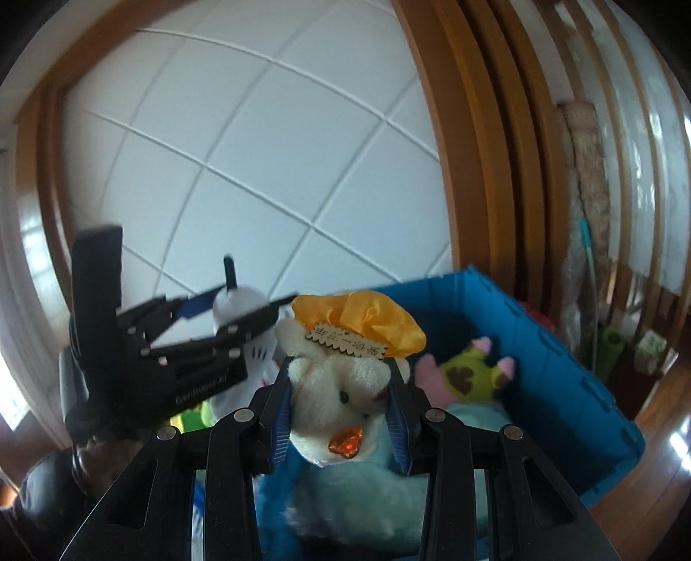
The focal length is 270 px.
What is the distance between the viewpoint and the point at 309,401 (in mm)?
97

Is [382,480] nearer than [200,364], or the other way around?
[200,364]

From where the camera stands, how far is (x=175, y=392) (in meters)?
0.106

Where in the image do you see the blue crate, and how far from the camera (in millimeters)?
(540, 345), 312 millimeters

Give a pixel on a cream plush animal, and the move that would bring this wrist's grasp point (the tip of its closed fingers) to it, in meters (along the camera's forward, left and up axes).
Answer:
[341,397], offset (-0.030, 0.000, -0.004)

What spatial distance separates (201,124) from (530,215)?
110.5 centimetres

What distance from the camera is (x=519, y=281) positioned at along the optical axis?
77.8 cm

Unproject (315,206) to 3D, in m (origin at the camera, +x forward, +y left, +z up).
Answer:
(0.794, 0.075, 0.273)

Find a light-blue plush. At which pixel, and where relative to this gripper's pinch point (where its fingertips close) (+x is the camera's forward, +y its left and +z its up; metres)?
(367,488), offset (0.087, -0.027, -0.159)

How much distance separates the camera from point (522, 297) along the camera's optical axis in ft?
2.621

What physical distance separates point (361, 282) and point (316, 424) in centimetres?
81.2

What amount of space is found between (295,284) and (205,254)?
336mm

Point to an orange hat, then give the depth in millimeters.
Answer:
(363, 319), 131 millimeters

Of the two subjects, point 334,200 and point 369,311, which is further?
point 334,200

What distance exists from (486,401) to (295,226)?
2.325ft

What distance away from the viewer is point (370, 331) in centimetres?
12.9

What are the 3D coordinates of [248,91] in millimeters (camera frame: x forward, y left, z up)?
(626, 291, 645)

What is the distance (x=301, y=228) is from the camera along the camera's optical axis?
0.818m

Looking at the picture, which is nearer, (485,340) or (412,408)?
(412,408)

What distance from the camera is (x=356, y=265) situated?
0.874 meters

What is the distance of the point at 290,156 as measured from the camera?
2.384 feet

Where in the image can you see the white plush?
(259,350)
